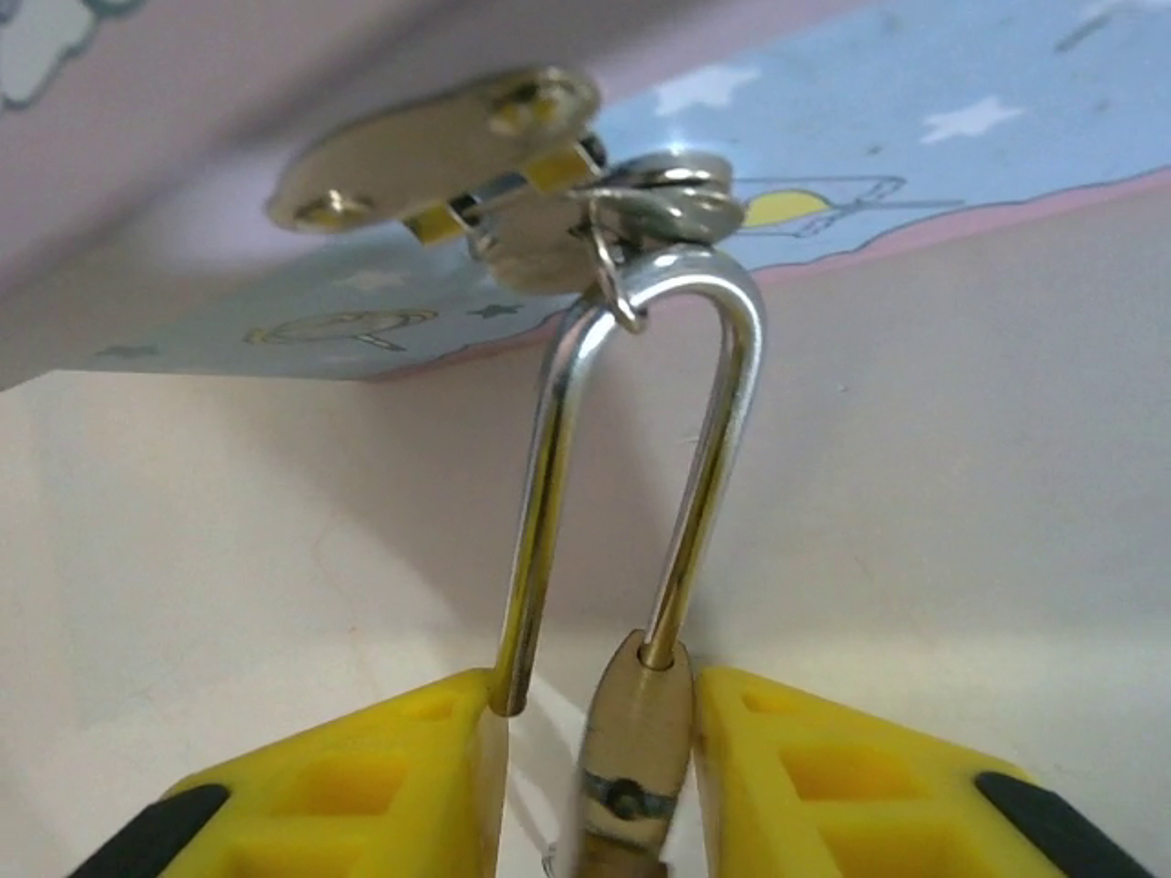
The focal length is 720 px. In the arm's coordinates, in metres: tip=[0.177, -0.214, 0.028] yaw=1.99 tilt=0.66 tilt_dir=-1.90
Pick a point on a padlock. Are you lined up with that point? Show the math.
Padlock: pixel (635, 741)
Where the gripper would land, going straight down: (598, 705)
Gap right in the image ≈ 0.008 m
Gap up in the image ≈ -0.001 m
Image right, in the arm's axes = (cos(yaw), sin(yaw)) = (cos(1.99), sin(1.99)) = (-0.407, 0.913)
Image up, in the arm's axes = (-sin(yaw), cos(yaw)) = (-0.913, -0.407)
Move = gap right × image right + gap up × image up = 0.008 × (-0.407, 0.913) + (-0.001) × (-0.913, -0.407) = (-0.002, 0.008) m
New position = tip + move = (0.177, -0.214) + (-0.002, 0.008) = (0.175, -0.206) m
Length of the move = √((-0.002)² + 0.008²) = 0.008 m
Lined up (within 0.02 m)? 0.008 < 0.02, so yes
